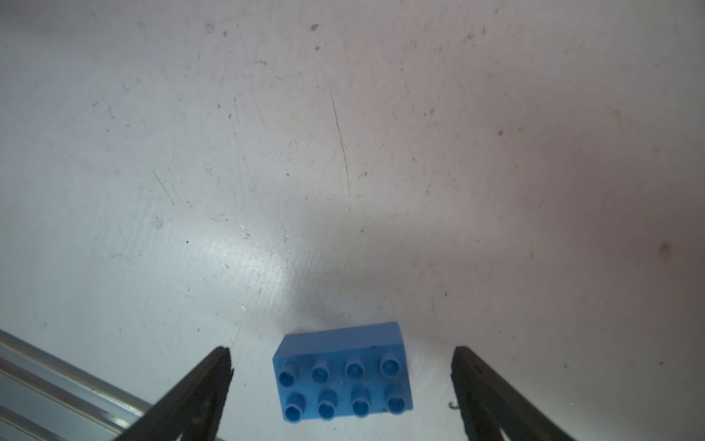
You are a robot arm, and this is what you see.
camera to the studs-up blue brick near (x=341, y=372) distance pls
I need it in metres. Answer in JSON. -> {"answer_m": 0.114}
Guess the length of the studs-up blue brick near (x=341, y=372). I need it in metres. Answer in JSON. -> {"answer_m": 0.060}
